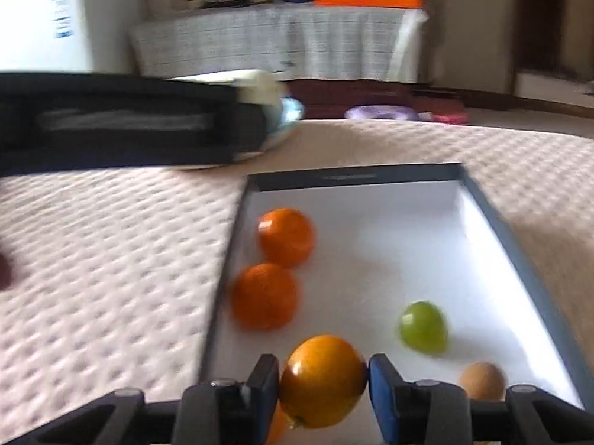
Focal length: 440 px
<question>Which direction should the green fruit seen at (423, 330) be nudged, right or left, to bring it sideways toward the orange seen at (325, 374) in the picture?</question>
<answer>left</answer>
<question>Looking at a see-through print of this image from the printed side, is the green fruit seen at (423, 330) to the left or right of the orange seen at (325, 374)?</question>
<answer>right</answer>
